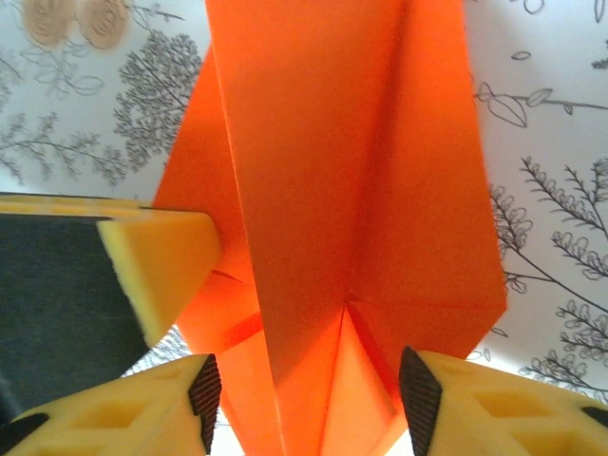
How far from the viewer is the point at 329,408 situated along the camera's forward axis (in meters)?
0.12

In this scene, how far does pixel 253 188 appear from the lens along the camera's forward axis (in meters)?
0.09

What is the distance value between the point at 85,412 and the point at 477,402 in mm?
69

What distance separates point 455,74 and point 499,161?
0.090 feet

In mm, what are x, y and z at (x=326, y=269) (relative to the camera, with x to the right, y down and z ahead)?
(6, 12, 106)

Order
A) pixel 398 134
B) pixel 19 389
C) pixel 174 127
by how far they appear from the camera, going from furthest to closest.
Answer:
1. pixel 174 127
2. pixel 398 134
3. pixel 19 389

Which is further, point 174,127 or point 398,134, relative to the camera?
point 174,127

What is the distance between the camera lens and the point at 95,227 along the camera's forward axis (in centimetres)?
8.4

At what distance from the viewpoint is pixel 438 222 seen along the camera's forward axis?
0.10 metres

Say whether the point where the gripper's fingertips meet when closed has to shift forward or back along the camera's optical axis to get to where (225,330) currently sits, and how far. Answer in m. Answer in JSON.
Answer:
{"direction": "forward", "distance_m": 0.035}

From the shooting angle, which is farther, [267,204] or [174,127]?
[174,127]

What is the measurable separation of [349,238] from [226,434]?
0.354 feet

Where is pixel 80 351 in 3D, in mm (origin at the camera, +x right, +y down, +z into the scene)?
(-54, 29, 87)

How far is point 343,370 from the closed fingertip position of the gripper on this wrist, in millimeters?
23

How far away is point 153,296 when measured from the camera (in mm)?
94

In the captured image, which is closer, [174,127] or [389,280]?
[389,280]

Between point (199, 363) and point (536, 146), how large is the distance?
0.336ft

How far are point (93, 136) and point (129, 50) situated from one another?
4.3 cm

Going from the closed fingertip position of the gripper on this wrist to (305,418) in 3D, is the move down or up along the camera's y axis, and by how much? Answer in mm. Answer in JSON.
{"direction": "down", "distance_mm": 25}

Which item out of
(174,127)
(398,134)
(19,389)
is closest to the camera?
(19,389)

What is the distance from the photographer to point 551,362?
0.340ft

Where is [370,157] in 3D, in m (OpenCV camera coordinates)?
(0.018, -0.020, 0.105)

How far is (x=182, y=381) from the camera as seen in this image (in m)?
0.07

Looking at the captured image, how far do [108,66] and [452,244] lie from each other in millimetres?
162

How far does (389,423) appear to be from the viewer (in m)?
0.10

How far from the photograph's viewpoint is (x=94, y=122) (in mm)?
171

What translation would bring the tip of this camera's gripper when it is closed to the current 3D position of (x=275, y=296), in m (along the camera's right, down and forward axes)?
(-0.009, -0.017, 0.005)
